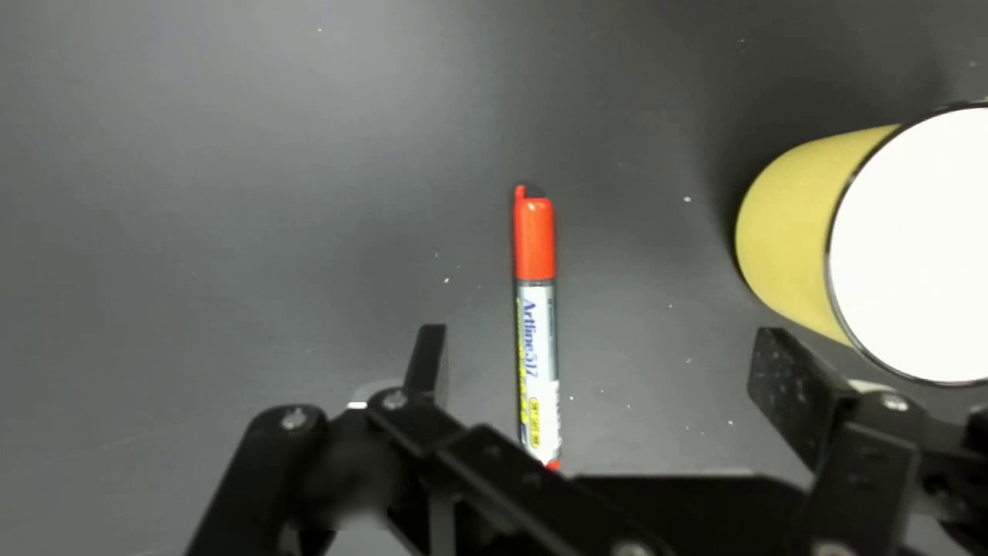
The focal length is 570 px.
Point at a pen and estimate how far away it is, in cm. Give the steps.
Pixel: (540, 437)
Endpoints: (517, 327), (554, 326)
Apparent span = √((554 − 517)² + (327 − 326)²) = 37 px
Real span ≈ 1.7 cm
Depth = focal length × real span ÷ apparent span = 570 × 1.7 ÷ 37 = 26.2 cm
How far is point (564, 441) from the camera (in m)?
0.291
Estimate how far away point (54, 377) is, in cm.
27.8
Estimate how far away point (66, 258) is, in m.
0.270
